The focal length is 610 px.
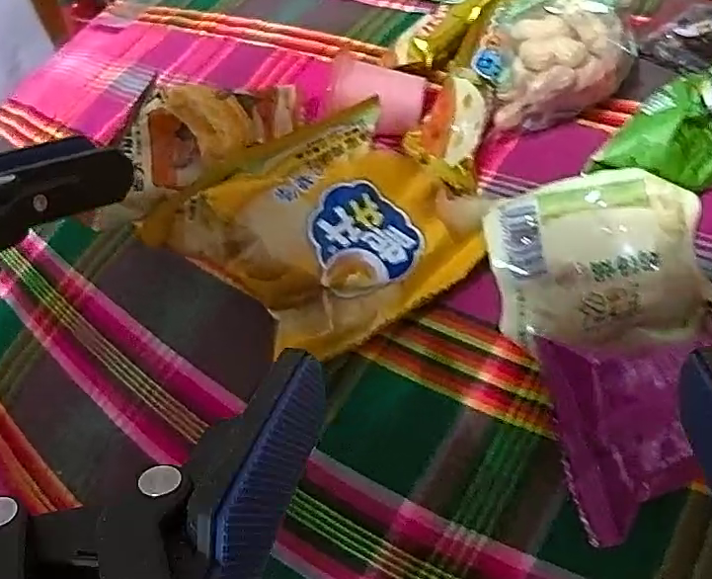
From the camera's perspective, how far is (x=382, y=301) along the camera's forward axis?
0.638 ft

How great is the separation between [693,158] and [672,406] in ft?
0.330

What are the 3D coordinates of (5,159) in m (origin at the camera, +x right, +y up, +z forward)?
(-0.134, 0.041, 0.197)

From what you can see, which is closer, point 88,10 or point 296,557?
point 296,557

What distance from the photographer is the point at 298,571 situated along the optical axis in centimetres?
18.2

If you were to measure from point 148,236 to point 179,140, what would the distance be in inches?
2.20

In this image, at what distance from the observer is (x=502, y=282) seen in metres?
0.198

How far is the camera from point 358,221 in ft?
0.648

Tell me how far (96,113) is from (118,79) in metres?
0.034

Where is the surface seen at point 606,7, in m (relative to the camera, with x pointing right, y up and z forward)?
(0.094, 0.109, 0.201)

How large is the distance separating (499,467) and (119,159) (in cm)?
16.0

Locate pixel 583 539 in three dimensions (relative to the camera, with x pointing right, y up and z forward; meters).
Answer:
(0.063, -0.077, 0.162)

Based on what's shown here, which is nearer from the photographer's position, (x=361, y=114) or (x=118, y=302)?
(x=361, y=114)

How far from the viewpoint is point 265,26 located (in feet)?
1.201

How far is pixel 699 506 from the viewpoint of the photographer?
0.506ft

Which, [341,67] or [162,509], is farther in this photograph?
[341,67]

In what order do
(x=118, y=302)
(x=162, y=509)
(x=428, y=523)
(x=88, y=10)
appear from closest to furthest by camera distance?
(x=162, y=509) < (x=428, y=523) < (x=118, y=302) < (x=88, y=10)

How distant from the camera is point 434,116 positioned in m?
0.241

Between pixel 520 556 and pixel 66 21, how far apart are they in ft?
4.121

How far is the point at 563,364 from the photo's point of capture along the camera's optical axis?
0.166 m

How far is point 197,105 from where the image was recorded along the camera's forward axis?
9.81 inches

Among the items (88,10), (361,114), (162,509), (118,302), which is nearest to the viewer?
(162,509)

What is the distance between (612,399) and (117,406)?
18.9cm
